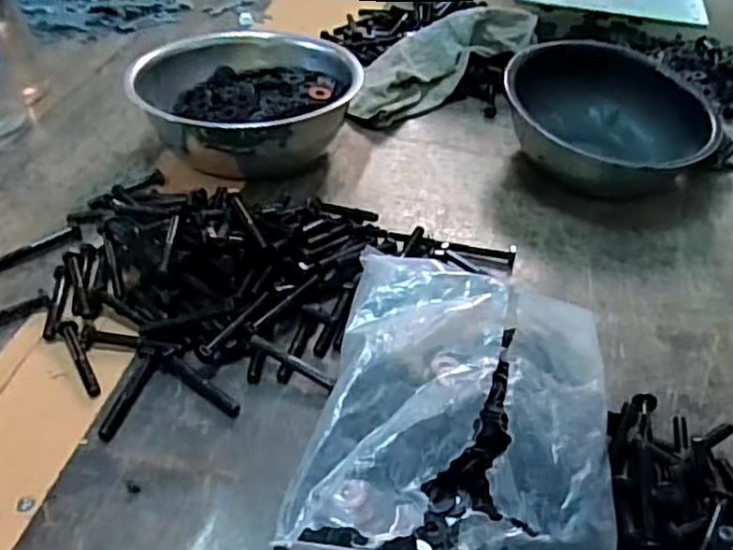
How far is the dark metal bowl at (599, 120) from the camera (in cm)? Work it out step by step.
Endpoints: (503, 72), (715, 156)
Physical span: about 26.4 cm
Span in the image = sqrt((715 - 503)^2 + (156 - 72)^2) = 228 px
Focal length: about 680 px
Depth = focal length * physical span / span in the image = 680 * 26.4 / 228 = 78.7 cm
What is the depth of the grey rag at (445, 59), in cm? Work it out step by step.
Endpoints: (355, 119), (521, 8)
Physical span: about 26.4 cm
Span in the image = sqrt((521 - 355)^2 + (119 - 8)^2) = 200 px
Depth = focal length * physical span / span in the image = 680 * 26.4 / 200 = 89.8 cm
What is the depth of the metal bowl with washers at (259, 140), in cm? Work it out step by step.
Endpoints: (125, 82), (363, 82)
Physical span: about 26.8 cm
Span in the image = 363 - 125 = 238 px
Depth = focal length * physical span / span in the image = 680 * 26.8 / 238 = 76.6 cm
